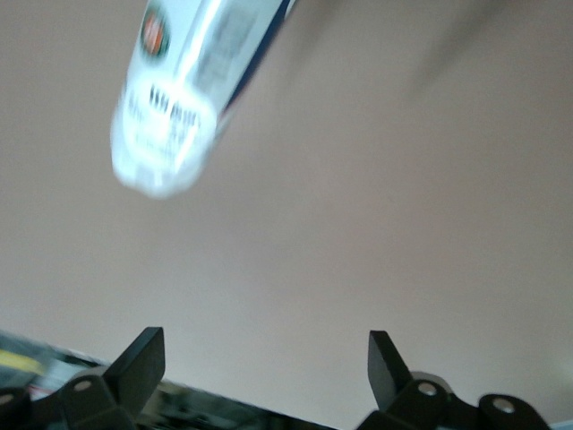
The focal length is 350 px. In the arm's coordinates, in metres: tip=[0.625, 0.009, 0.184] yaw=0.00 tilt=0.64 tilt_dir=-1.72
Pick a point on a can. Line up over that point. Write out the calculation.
Can: pixel (179, 89)
Spot straight below the gripper: (299, 146)
Offset right in the picture ≈ -0.066 m
Offset up in the picture ≈ 0.079 m
Picture right, in the arm's axes = (cos(yaw), sin(yaw)) = (cos(0.00), sin(0.00)) = (1.000, 0.000)
Picture up, in the arm's axes = (-sin(yaw), cos(yaw)) = (0.000, 1.000)
Move = offset right × picture right + offset up × picture up = -0.066 × (1.000, 0.000) + 0.079 × (0.000, 1.000) = (-0.066, 0.079) m
Goal = tip + move = (0.625, 0.009) + (-0.066, 0.079) = (0.559, 0.088) m
Distance to move = √((-0.066)² + 0.079²) = 0.103 m
Lined up to begin with (within 0.02 m)? 0.103 ≥ 0.02, so no
